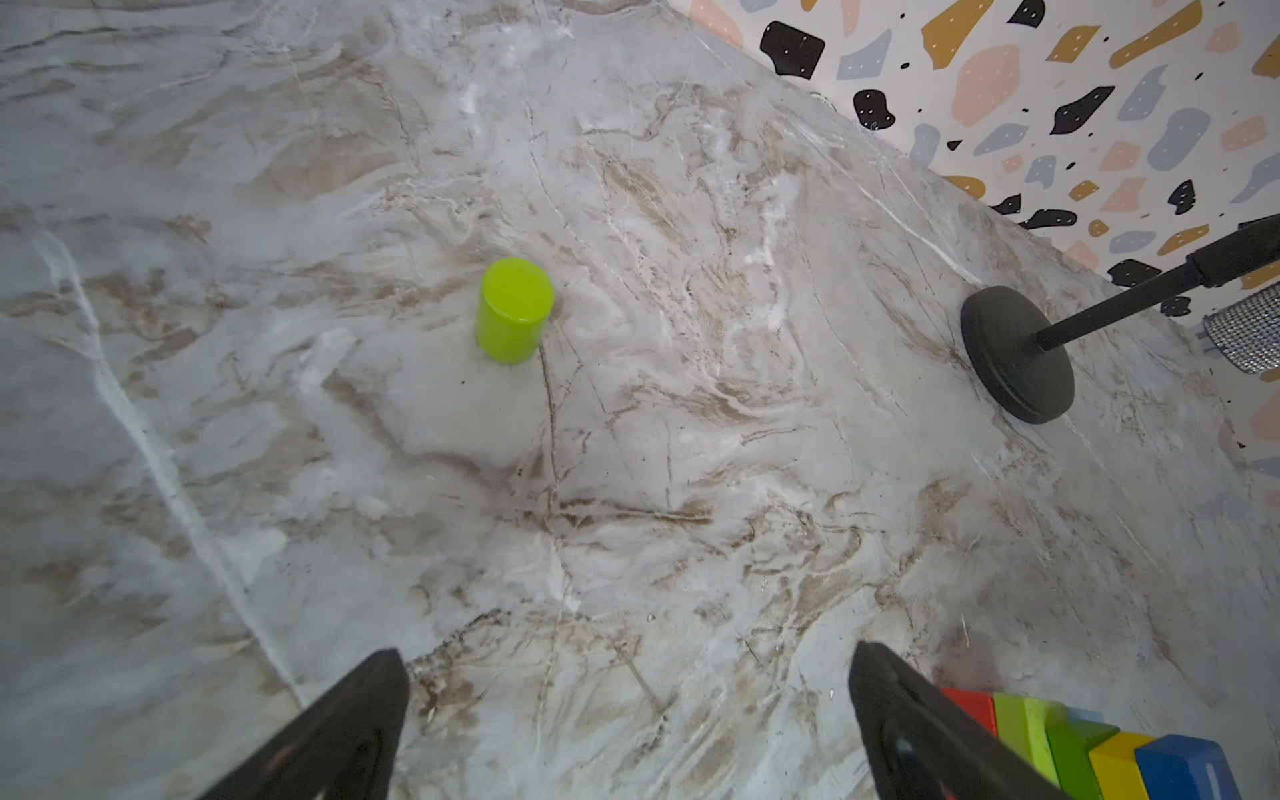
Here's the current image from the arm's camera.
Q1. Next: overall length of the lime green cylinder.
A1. approximately 1.7 inches

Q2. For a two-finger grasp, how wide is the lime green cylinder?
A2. approximately 1.0 inches

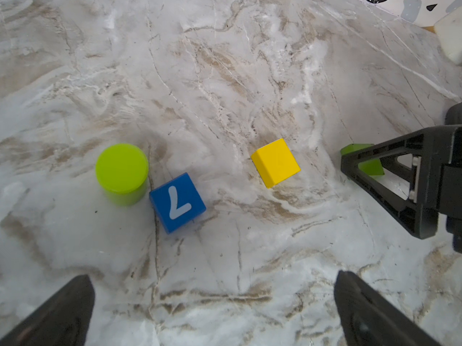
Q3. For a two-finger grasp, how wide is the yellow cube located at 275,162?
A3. approximately 1.3 inches

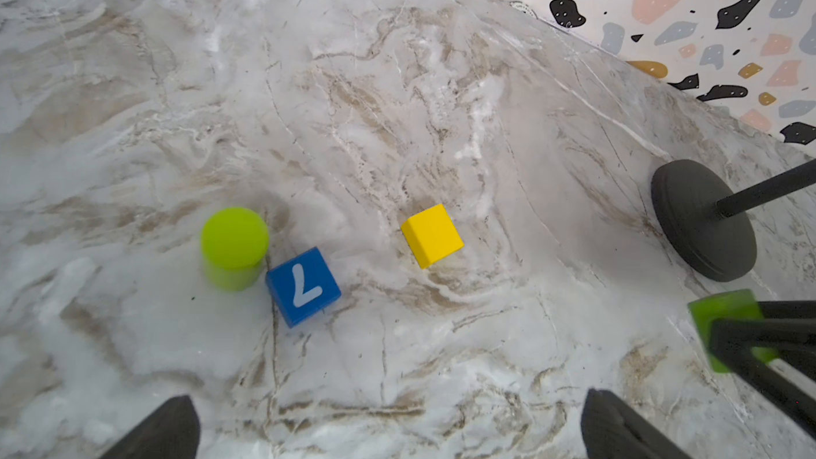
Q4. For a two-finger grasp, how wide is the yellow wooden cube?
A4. approximately 1.3 inches

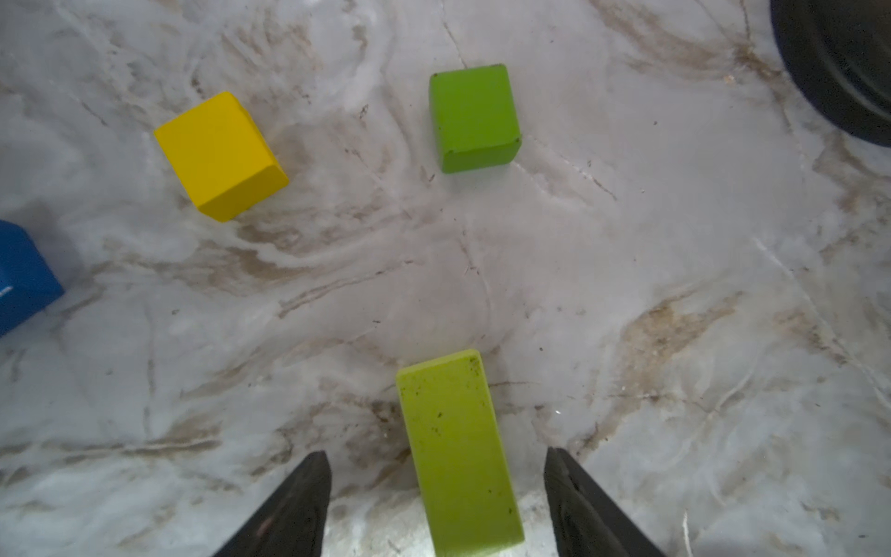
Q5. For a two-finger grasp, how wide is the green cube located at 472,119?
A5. approximately 1.2 inches

